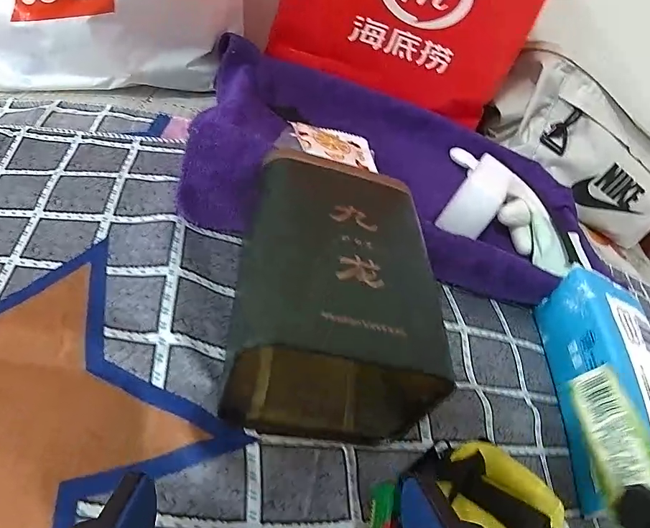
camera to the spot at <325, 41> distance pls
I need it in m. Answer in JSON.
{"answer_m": 0.376}

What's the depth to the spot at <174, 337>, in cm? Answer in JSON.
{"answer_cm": 18.5}

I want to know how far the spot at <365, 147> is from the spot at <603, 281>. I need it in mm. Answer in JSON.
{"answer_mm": 203}

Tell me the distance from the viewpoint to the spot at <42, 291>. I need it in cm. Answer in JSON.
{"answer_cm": 17.7}

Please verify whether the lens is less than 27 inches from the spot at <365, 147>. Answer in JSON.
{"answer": true}

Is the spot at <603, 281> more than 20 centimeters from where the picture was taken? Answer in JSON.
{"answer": true}

